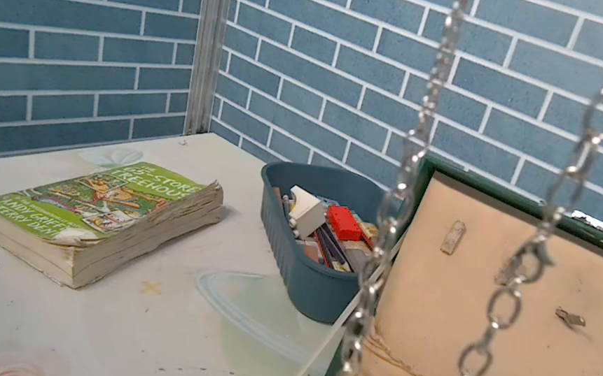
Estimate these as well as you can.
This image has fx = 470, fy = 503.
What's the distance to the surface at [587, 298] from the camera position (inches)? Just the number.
10.5
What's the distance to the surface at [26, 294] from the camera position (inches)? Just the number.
16.7
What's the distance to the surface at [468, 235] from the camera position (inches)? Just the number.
12.1
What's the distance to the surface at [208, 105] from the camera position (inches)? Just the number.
35.3
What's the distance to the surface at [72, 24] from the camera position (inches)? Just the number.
27.2
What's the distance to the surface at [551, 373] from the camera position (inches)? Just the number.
10.6
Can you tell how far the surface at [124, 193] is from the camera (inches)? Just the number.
21.3
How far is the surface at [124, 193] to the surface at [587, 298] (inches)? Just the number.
18.0
